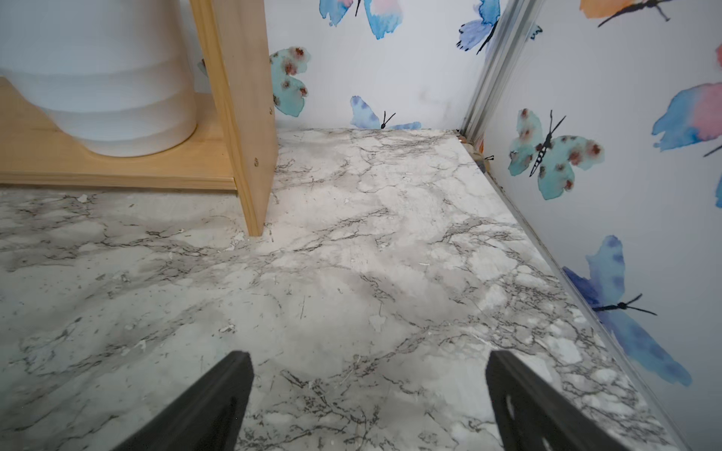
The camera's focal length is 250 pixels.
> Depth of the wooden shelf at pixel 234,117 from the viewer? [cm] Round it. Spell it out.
Eighteen centimetres.
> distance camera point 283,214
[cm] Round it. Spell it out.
Twenty-nine centimetres.
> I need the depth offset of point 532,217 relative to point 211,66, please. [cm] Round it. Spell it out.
Twenty-four centimetres.
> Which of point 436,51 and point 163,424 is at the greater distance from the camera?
Point 436,51.
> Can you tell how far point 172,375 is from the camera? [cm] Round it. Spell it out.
Eighteen centimetres.
